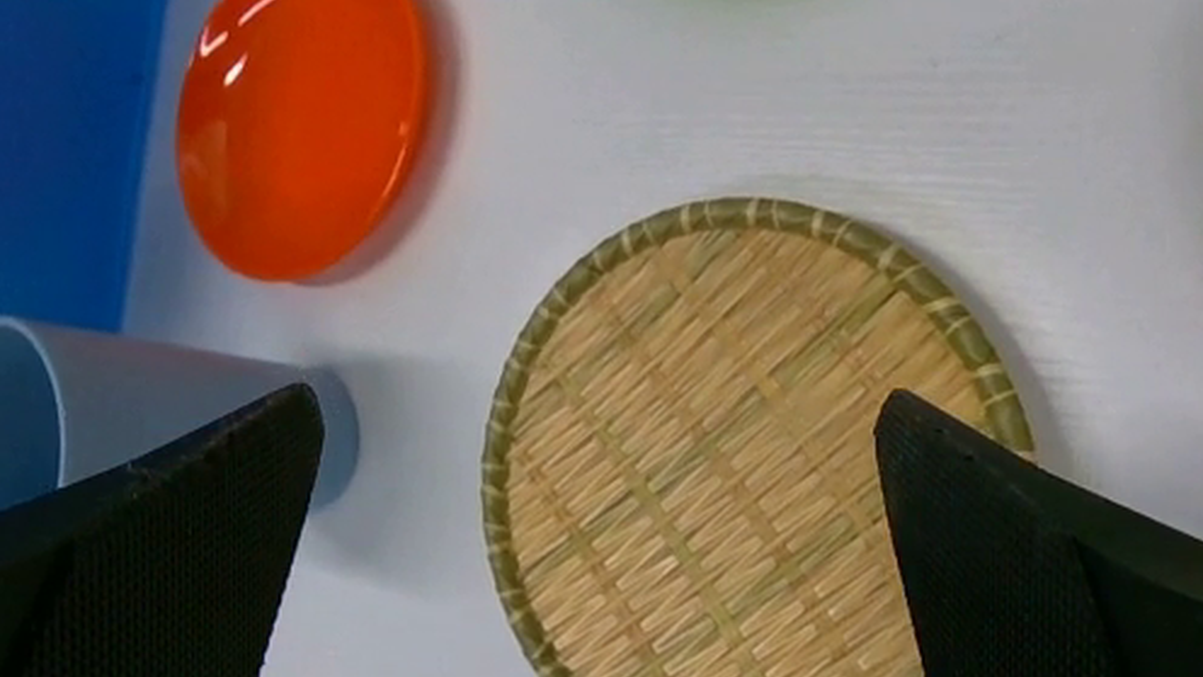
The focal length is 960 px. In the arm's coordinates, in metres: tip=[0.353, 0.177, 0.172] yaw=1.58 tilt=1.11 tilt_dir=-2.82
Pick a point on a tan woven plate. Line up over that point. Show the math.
Tan woven plate: at (745, 503)
Spot straight below the gripper: (892, 420)
Error right in the image ≈ -0.043 m
Error up in the image ≈ -0.026 m
Image right, in the arm's axes = (cos(yaw), sin(yaw)) = (cos(1.58), sin(1.58)) = (-0.009, 1.000)
Image up, in the arm's axes = (-sin(yaw), cos(yaw)) = (-1.000, -0.009)
Move = error right × image right + error up × image up = -0.043 × (-0.009, 1.000) + (-0.026) × (-1.000, -0.009) = (0.026, -0.043) m
New position = tip + move = (0.353, 0.177) + (0.026, -0.043) = (0.379, 0.134) m
Distance to move = √(0.026² + (-0.043)²) = 0.050 m
Lined up already (within 0.02 m)? 0.050 ≥ 0.02, so no
